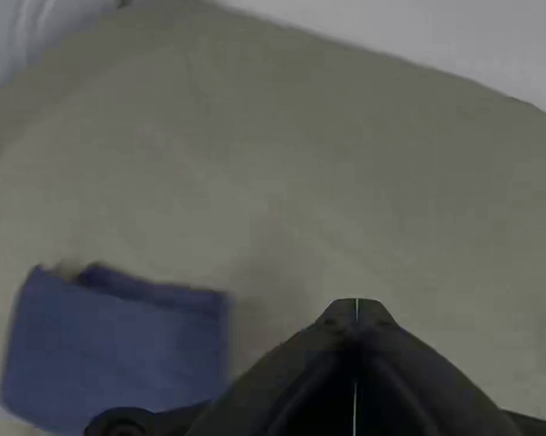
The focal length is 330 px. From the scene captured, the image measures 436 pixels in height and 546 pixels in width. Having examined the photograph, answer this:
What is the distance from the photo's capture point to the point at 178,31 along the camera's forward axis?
2.394 ft

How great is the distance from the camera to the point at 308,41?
0.820 metres

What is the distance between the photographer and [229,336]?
31.6cm

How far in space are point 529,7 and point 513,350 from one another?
38.95 inches

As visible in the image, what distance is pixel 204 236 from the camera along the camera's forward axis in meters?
0.384

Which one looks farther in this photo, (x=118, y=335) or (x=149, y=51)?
(x=149, y=51)

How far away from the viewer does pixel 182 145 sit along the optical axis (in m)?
0.470

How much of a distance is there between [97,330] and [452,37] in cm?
110.0

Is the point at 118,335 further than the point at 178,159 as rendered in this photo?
No

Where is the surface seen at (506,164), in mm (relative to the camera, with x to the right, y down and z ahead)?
(467, -98, 550)

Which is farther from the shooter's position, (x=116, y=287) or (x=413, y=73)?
(x=413, y=73)

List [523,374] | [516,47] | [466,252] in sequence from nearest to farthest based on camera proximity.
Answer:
[523,374], [466,252], [516,47]

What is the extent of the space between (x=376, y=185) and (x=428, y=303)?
19.2 cm

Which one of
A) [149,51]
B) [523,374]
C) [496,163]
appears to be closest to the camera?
[523,374]

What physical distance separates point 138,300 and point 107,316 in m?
0.037

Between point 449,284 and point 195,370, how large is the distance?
30.1cm

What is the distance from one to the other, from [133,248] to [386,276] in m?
0.288

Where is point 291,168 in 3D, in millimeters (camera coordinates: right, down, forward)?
(26, -70, 467)

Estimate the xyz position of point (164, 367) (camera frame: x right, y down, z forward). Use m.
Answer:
(-0.102, 0.134, 0.280)

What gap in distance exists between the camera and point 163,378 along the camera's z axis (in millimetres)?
273

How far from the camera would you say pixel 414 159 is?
515 mm

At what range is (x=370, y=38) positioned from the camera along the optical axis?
35.77 inches

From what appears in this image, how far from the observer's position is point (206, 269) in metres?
0.359
